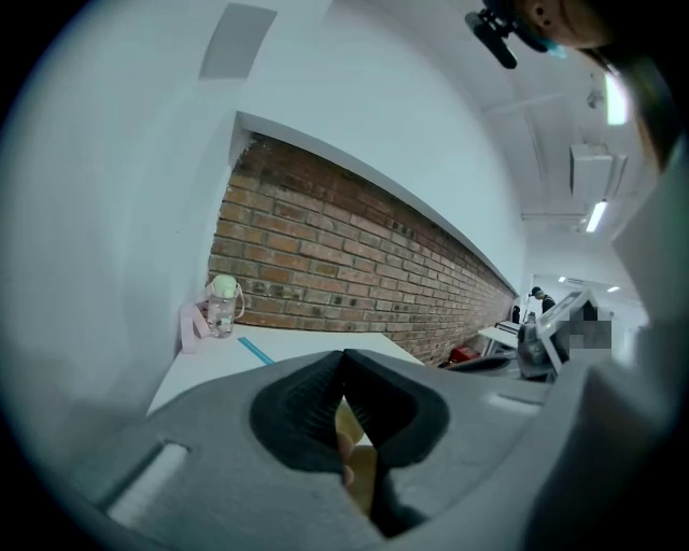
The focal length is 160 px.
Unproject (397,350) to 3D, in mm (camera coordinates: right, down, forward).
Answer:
(245, 347, 681)

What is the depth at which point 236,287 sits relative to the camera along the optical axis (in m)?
0.436

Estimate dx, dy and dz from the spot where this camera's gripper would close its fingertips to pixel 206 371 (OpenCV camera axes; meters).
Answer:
(-0.319, 0.168, 0.159)

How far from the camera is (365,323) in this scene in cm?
78.9

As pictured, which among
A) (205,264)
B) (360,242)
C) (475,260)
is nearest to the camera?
(205,264)

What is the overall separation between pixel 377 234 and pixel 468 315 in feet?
4.910

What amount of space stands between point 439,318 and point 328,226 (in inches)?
42.60

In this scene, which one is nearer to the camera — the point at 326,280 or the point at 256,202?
the point at 256,202

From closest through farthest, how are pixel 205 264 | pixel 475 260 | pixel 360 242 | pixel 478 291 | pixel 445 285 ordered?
1. pixel 205 264
2. pixel 360 242
3. pixel 445 285
4. pixel 475 260
5. pixel 478 291

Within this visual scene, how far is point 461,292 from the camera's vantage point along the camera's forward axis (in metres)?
1.253

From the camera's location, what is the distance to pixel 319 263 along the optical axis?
0.636m

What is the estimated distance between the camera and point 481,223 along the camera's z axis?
1001 mm

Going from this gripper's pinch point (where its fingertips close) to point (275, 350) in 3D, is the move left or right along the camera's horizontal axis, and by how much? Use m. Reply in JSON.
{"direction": "left", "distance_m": 0.222}

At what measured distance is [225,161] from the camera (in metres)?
0.385

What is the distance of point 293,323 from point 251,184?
542mm

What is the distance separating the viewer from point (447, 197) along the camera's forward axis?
73.6 centimetres

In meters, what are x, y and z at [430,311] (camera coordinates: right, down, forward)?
(0.602, 0.261, 1.043)

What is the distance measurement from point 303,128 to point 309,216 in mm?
301

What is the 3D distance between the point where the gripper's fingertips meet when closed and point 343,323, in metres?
0.645

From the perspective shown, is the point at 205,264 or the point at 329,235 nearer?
the point at 205,264

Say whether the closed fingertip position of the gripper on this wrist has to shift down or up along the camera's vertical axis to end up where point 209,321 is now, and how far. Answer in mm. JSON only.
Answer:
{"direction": "down", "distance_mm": 85}

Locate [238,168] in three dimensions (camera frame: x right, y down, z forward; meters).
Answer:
(-0.363, -0.366, 0.445)

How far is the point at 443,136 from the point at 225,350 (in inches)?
53.97

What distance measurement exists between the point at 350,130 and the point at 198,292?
73.8 centimetres

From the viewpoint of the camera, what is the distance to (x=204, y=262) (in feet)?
1.424

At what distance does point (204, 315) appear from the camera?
1.306 feet

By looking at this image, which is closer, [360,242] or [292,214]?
[292,214]
